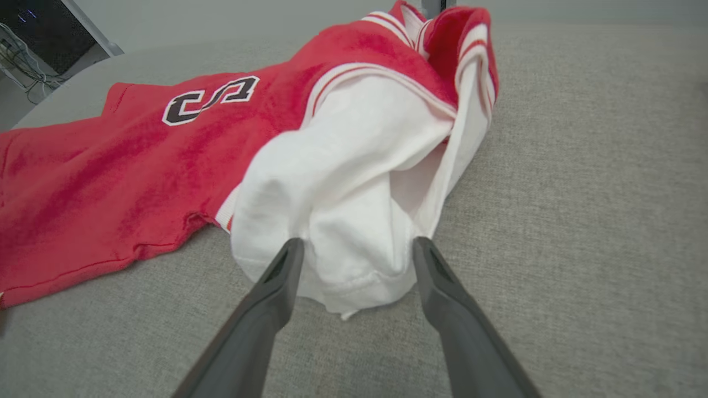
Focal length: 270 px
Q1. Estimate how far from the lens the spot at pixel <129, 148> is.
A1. About 19.0cm.

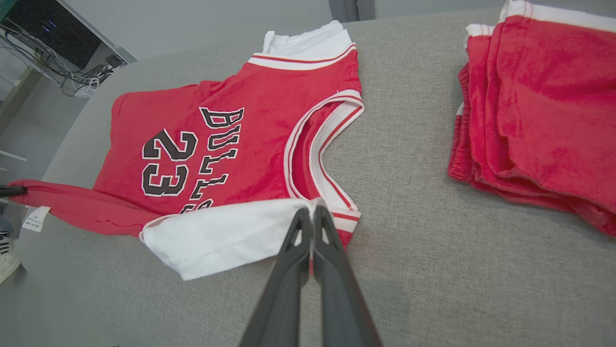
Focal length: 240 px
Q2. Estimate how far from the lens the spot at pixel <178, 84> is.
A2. About 42.0cm.

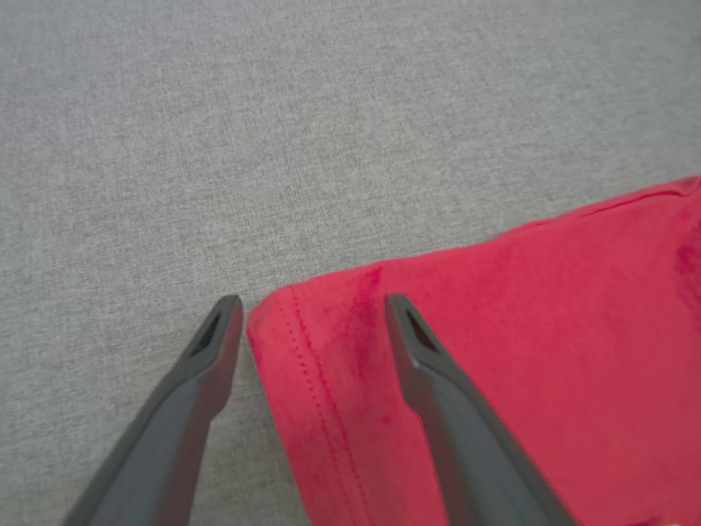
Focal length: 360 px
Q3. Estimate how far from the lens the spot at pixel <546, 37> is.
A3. About 18.0cm.

